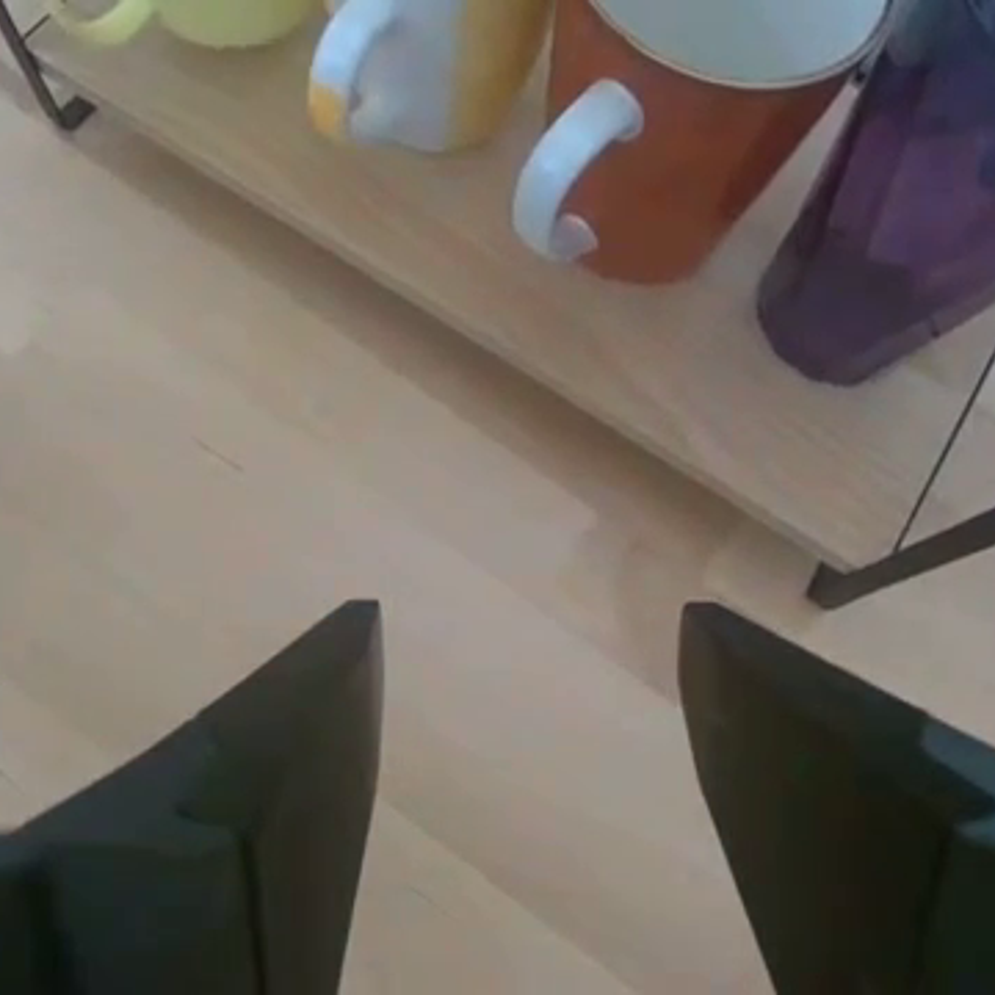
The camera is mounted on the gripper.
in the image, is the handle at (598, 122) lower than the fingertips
no

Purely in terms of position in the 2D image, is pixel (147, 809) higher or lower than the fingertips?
lower

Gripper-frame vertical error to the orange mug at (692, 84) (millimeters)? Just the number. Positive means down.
-76

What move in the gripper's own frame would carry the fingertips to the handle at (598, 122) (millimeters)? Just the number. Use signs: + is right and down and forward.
[+27, -67, +175]

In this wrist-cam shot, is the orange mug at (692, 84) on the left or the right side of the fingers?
right

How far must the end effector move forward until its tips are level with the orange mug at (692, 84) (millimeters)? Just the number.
169

